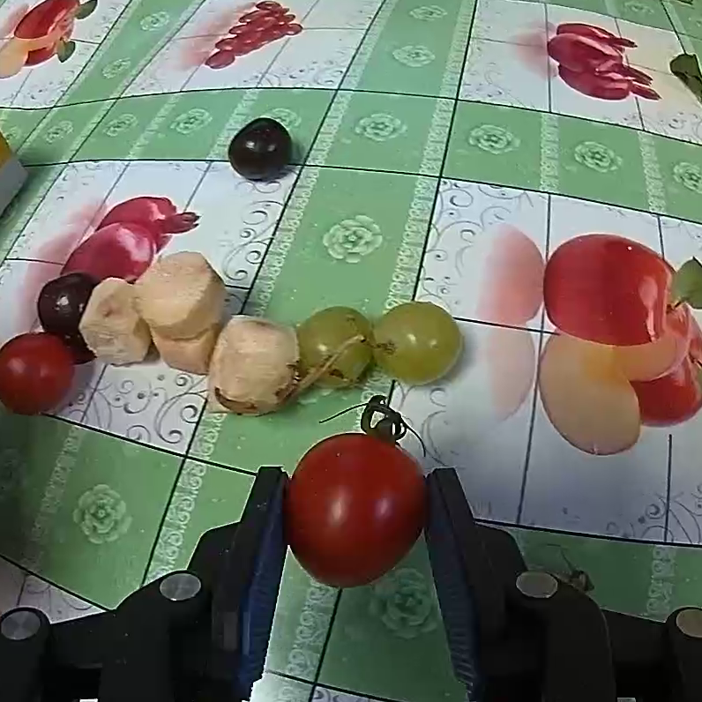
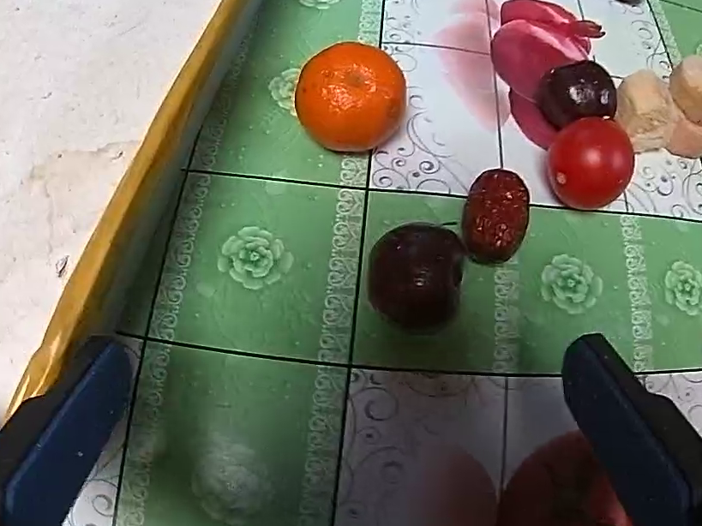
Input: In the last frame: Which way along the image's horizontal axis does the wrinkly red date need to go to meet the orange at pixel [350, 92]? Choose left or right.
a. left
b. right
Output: a. left
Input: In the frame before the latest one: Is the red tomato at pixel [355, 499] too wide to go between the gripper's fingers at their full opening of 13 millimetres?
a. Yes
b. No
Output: a. Yes
